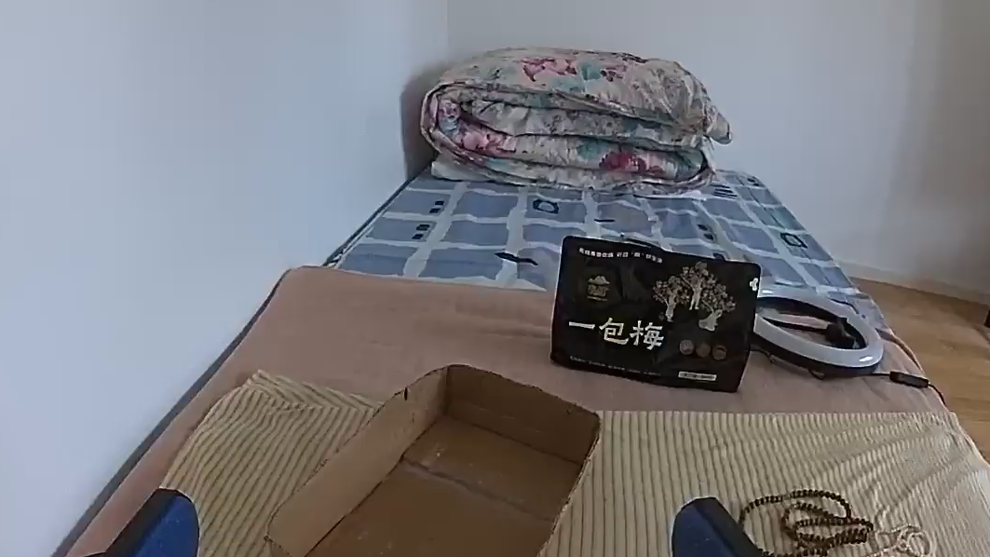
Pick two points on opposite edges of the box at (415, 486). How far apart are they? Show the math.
True size ≈ 18.1 cm
Edges: (342, 447), (539, 554)
Apparent size = √((539 - 342)² + (554 - 447)²) = 224 px
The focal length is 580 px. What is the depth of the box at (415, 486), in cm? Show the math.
Distance from the camera = focal length × true size / apparent size = 580 × 18.1 / 224 = 46.9 cm
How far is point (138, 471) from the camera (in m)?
0.497
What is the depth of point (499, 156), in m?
1.315
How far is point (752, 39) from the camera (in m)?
1.400
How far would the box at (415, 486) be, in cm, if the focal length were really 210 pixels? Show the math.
Distance from the camera = focal length × true size / apparent size = 210 × 18.1 / 224 = 17.0 cm
